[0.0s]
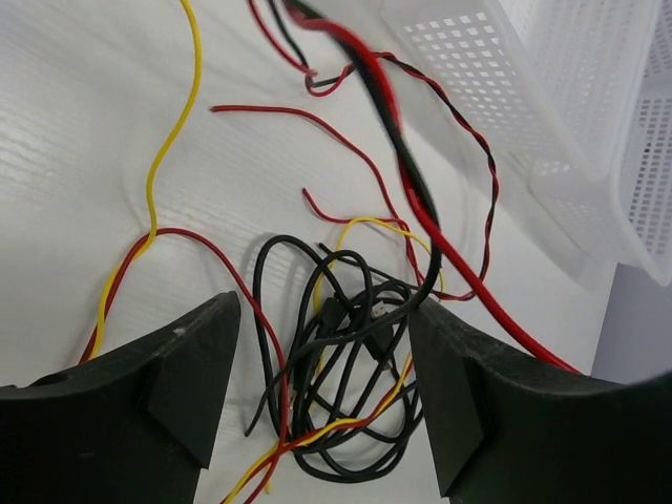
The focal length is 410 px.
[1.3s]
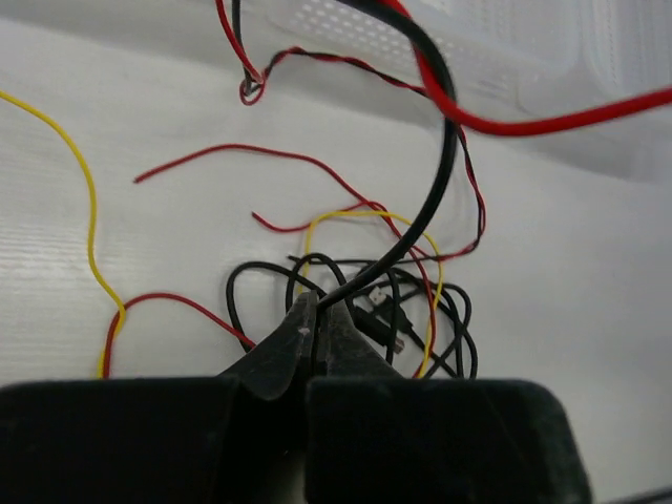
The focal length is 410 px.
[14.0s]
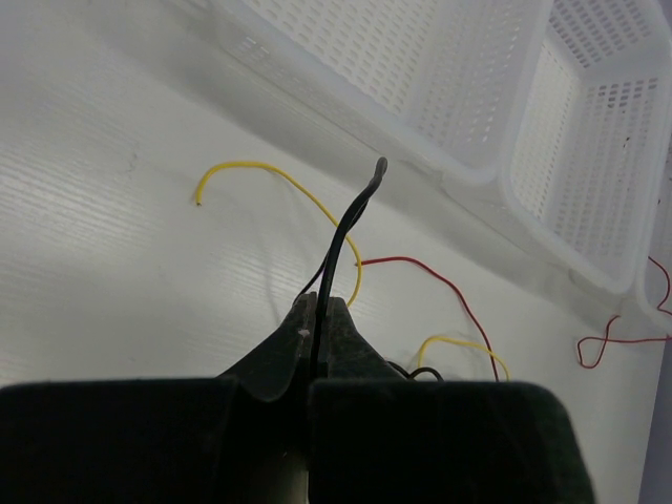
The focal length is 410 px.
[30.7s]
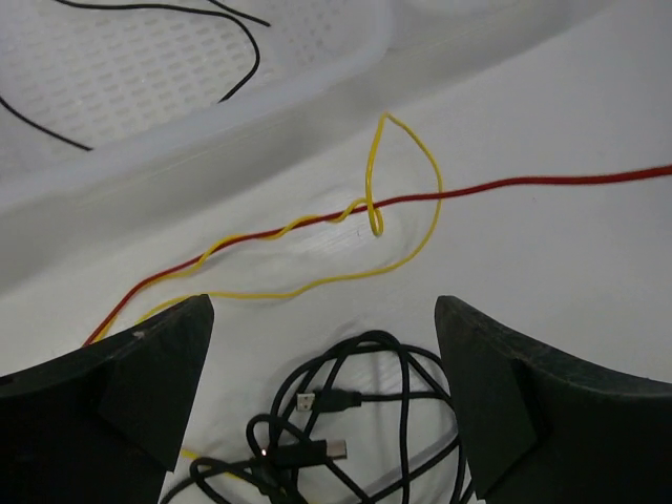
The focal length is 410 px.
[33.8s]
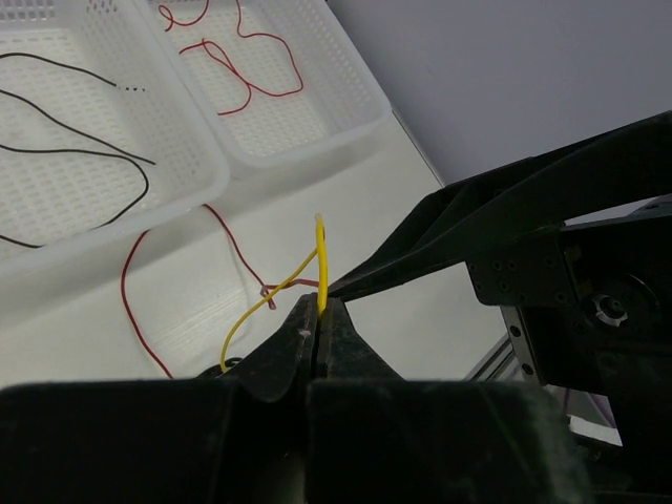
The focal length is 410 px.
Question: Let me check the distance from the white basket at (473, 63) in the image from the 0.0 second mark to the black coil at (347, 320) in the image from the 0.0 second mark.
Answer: Approx. 20.6 cm

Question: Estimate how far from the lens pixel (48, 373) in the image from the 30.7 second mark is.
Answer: Approx. 7.9 cm

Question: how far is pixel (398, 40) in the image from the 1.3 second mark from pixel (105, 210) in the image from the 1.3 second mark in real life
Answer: Approx. 23.6 cm

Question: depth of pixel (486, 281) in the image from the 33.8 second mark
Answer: Approx. 19.5 cm

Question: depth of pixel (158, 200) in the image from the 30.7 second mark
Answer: Approx. 29.3 cm

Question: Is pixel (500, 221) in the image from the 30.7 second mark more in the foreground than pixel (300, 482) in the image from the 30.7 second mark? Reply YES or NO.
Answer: NO

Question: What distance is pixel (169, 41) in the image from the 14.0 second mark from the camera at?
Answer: Approx. 29.5 cm

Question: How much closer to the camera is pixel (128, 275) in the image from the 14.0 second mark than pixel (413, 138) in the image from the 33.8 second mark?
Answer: 49.1 cm

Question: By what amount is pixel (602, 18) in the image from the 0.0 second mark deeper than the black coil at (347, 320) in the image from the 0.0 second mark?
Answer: Approx. 11.1 cm

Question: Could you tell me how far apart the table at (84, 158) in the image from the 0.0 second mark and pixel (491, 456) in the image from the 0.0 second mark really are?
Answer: Approx. 21.9 cm

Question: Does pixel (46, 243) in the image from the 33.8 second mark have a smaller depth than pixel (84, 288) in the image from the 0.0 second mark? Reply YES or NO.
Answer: NO

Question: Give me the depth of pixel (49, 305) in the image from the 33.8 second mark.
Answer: Approx. 40.6 cm

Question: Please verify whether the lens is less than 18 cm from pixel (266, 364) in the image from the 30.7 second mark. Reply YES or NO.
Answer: NO

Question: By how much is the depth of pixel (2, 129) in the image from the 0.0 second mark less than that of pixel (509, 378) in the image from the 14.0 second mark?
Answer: 31.8 cm

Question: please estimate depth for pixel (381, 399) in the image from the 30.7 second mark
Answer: Approx. 30.7 cm

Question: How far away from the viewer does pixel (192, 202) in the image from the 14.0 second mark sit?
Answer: Approx. 30.5 cm

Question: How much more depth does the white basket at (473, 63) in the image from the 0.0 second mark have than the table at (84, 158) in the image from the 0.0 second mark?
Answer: Approx. 8.6 cm

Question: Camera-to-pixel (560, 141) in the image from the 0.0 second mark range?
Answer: Approx. 30.6 cm

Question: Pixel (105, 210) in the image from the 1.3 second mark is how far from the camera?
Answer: Approx. 25.5 cm

